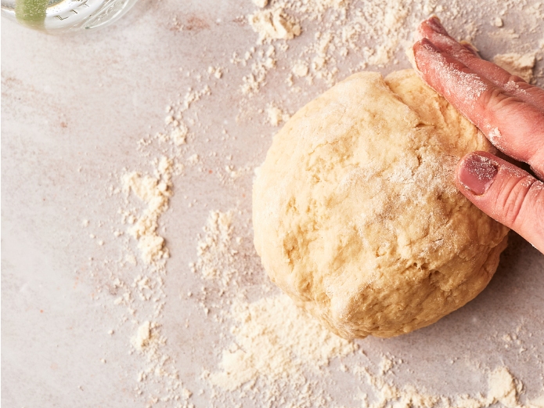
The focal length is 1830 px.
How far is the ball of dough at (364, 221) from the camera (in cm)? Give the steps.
Edges: (379, 73), (379, 336)
Actual span ≈ 11.9 cm
Span in pixels = 336 − 73 = 263 px
Depth = focal length × actual span ÷ span in pixels = 1830 × 11.9 ÷ 263 = 82.8 cm
